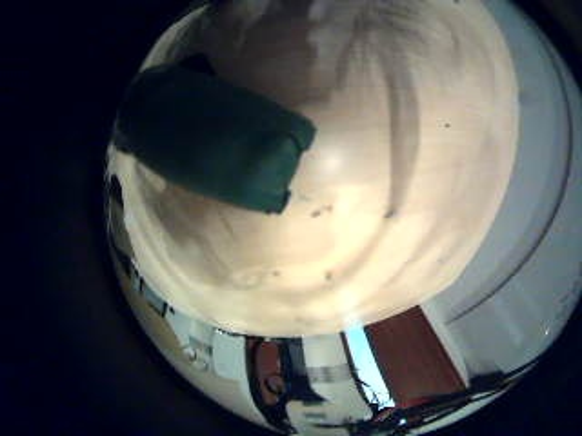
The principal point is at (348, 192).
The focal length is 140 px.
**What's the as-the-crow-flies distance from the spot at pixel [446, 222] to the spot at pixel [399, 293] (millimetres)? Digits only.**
103

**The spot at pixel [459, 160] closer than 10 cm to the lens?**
yes

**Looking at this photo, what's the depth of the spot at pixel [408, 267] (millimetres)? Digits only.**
101

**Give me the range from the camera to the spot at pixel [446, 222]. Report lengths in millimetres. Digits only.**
87

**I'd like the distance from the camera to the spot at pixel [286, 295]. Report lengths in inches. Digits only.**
3.2

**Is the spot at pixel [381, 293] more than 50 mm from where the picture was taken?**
yes

